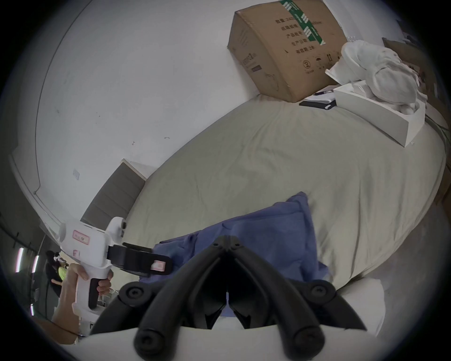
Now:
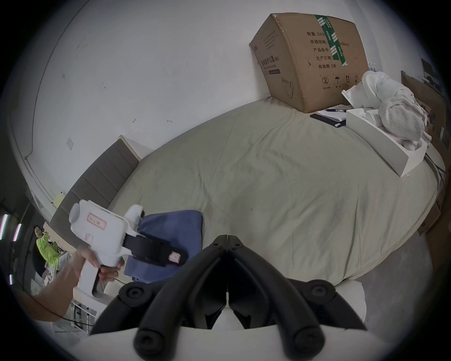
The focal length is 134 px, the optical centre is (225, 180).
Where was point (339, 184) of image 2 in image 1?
[336, 169]
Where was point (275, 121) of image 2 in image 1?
[265, 118]
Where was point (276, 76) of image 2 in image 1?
[259, 73]
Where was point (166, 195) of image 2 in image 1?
[170, 209]
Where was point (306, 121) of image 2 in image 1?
[295, 111]
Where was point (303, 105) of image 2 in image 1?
[291, 95]
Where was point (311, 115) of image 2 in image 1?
[300, 104]
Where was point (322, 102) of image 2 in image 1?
[308, 87]
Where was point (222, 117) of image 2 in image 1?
[216, 124]
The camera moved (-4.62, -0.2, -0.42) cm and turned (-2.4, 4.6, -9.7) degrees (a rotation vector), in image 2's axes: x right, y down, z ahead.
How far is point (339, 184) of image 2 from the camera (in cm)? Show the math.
Match in image 1: (336, 169)
Lens distortion: too large to triangulate
Depth by eye ≈ 22.2 cm
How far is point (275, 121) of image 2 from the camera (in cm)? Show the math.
Match in image 1: (265, 118)
Lens distortion: too large to triangulate
Depth by eye ≈ 53.7 cm
